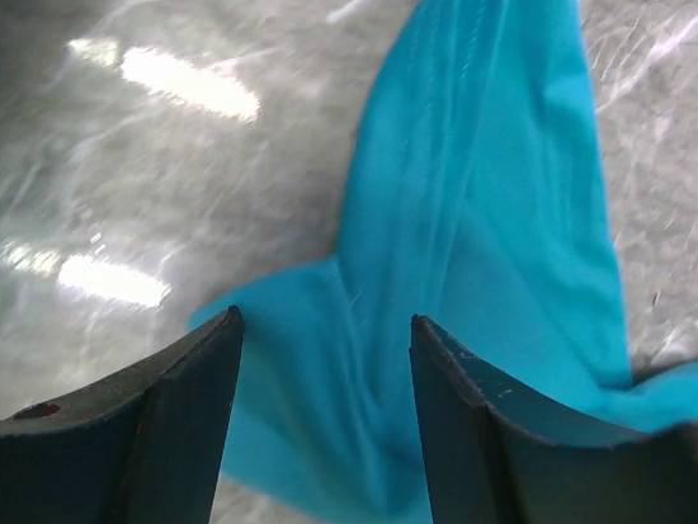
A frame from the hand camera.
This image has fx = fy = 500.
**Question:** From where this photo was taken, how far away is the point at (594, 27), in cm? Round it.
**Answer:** approximately 21 cm

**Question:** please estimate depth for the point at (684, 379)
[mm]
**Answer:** approximately 233 mm

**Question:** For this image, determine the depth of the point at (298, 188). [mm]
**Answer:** approximately 195 mm

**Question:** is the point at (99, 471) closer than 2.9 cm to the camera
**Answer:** no

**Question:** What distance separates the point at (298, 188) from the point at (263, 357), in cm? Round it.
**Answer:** approximately 7 cm

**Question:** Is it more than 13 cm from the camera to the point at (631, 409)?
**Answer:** yes

